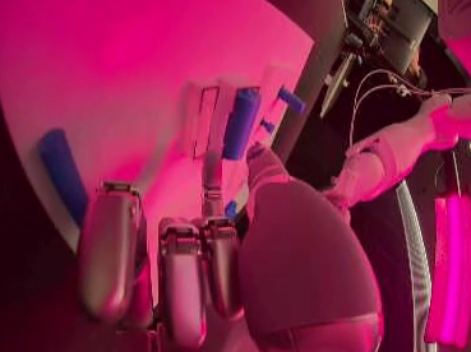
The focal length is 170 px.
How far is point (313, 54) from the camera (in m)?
0.287
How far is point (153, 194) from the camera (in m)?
0.139
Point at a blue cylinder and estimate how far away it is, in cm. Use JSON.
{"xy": [245, 109], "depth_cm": 13.8}
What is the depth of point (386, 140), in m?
0.312
